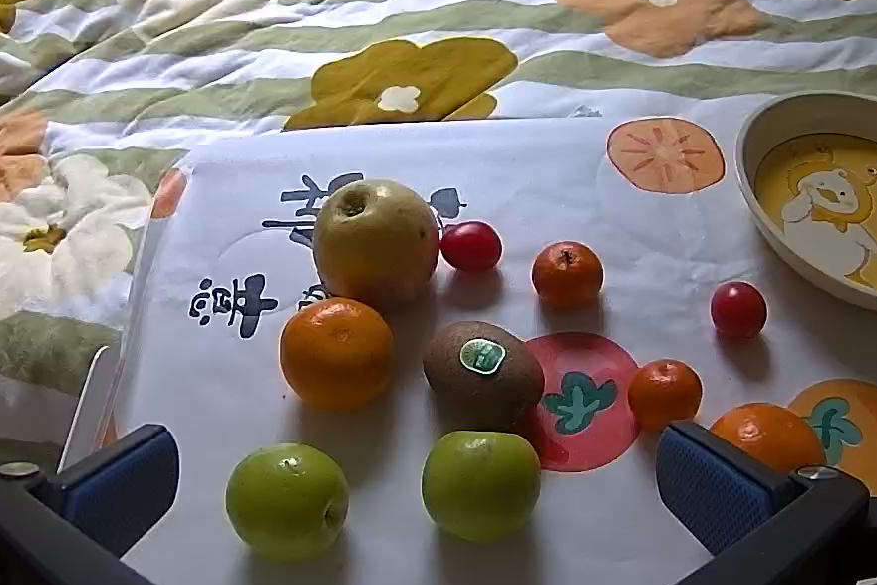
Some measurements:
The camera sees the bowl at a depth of 43.9 centimeters.
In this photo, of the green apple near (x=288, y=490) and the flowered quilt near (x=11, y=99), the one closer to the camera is the green apple.
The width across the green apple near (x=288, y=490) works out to 5.5 centimeters.
